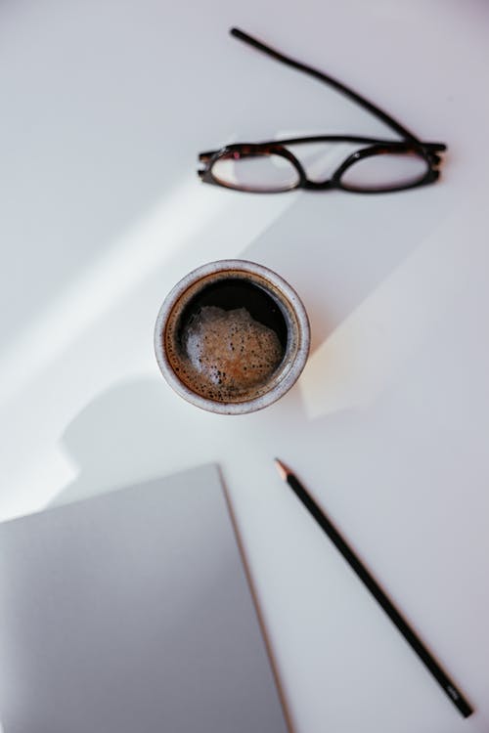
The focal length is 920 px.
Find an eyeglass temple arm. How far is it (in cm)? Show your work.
Pixel: (328, 81)
Edges: (232, 28), (418, 140)
Apparent size = √((418 - 232)² + (140 - 28)²) = 217 px
Actual size ≈ 12.3 cm
Distance from the camera = focal length × actual size / apparent size = 920 × 12.3 / 217 = 52.1 cm
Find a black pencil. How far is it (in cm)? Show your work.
Pixel: (377, 591)
Edges: (277, 458), (468, 714)
Apparent size = √((468 - 277)² + (714 - 458)²) = 319 px
Actual size ≈ 17.0 cm
Distance from the camera = focal length × actual size / apparent size = 920 × 17.0 / 319 = 49.0 cm
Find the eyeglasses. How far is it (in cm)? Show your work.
Pixel: (346, 177)
Edges: (200, 153), (440, 157)
Apparent size = √((440 - 200)² + (157 - 153)²) = 240 px
Actual size ≈ 13.6 cm
Distance from the camera = focal length × actual size / apparent size = 920 × 13.6 / 240 = 52.1 cm
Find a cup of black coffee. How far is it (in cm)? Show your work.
Pixel: (231, 336)
Edges: (164, 375), (299, 299)
Apparent size = √((299 - 164)² + (375 - 299)²) = 155 px
Actual size ≈ 8.1 cm
Distance from the camera = focal length × actual size / apparent size = 920 × 8.1 / 155 = 48.1 cm
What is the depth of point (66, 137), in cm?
52.0
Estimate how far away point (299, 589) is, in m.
0.496
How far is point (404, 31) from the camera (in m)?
0.531
